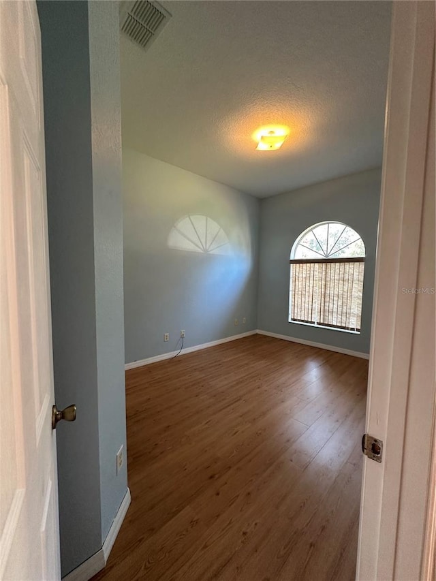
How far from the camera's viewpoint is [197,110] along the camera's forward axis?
230cm

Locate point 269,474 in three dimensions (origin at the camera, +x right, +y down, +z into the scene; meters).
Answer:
(0.35, 1.24, 1.54)

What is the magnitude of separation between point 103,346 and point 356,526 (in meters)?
1.63

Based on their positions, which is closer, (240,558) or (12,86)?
(12,86)

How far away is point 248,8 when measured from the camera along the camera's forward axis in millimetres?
1413

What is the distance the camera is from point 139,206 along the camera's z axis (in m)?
3.17

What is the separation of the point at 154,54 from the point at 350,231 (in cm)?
362

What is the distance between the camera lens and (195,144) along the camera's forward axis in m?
2.91

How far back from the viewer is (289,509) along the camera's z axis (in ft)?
4.33

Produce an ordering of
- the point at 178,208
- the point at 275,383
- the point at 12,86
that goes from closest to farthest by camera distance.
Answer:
the point at 12,86
the point at 275,383
the point at 178,208

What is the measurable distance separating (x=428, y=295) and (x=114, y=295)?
112cm

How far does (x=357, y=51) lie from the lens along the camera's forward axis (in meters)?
1.67

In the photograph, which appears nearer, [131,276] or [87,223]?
[87,223]

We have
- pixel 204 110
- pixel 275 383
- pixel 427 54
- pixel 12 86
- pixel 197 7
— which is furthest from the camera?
pixel 275 383

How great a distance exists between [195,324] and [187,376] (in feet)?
3.66

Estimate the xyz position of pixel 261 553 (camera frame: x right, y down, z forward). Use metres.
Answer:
(0.21, 1.27, 1.11)

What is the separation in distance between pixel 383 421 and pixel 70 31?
1671mm

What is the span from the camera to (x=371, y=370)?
1.84 ft

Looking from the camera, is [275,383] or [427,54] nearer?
[427,54]

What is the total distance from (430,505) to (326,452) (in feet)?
5.07

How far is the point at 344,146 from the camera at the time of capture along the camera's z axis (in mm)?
2949

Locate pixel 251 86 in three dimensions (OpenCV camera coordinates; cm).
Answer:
(29, -178, 200)

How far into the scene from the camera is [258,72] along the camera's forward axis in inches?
73.0
